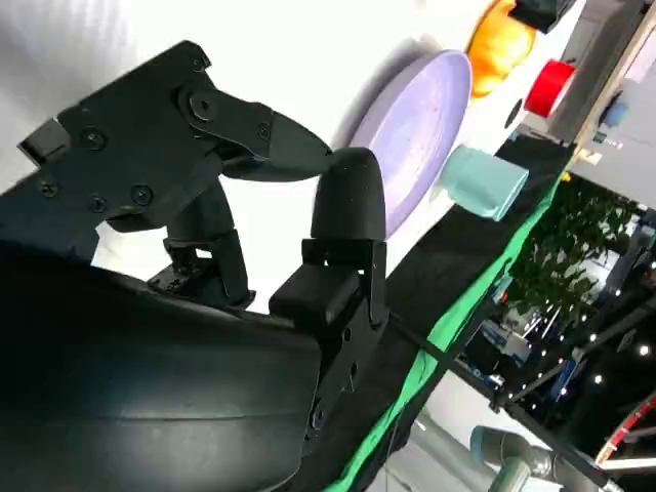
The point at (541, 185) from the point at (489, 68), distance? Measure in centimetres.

Around 75.5 cm.

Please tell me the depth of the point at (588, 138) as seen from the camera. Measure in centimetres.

203.4 cm or so.

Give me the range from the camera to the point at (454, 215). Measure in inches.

Somewhere near 40.5 in.

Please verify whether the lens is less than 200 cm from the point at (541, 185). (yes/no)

yes

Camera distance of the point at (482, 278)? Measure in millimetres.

970 mm or so.

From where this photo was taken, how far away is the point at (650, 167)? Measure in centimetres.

It's roughly 204.7 cm from the lens.

